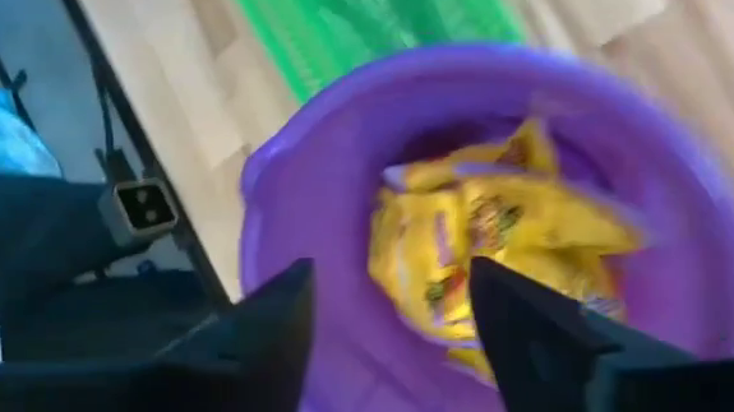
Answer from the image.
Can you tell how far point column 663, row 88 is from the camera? About 21.5 centimeters.
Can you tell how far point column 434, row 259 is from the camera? About 16.5 centimeters.
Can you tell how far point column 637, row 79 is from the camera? About 21.8 centimeters.
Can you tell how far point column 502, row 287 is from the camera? About 8.7 centimeters.
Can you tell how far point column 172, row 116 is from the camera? About 35.4 centimeters.
